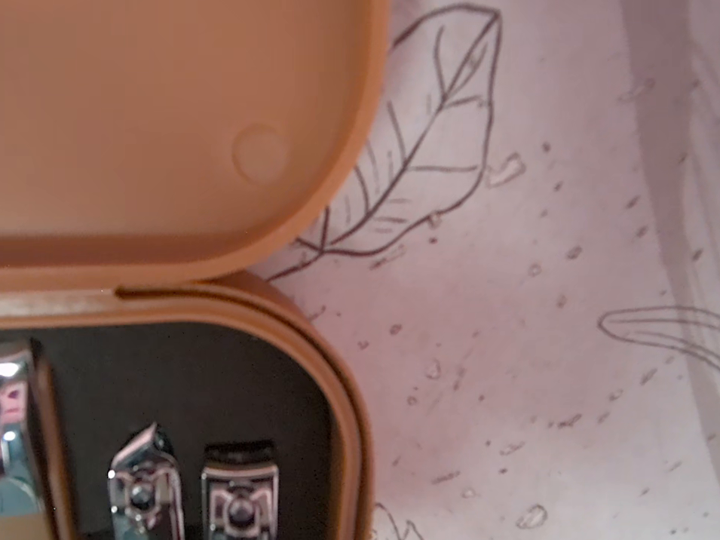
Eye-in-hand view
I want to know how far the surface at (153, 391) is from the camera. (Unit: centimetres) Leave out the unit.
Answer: 7.4
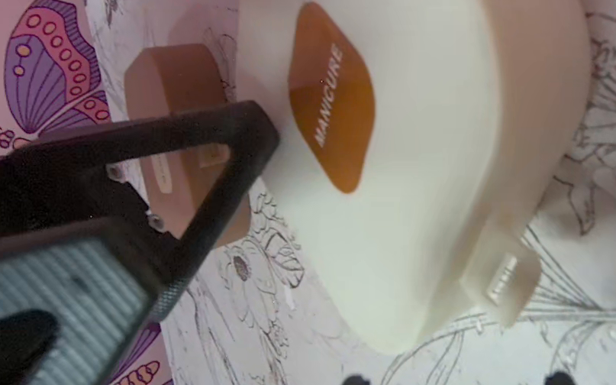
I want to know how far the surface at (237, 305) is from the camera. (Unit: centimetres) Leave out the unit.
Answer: 36.1
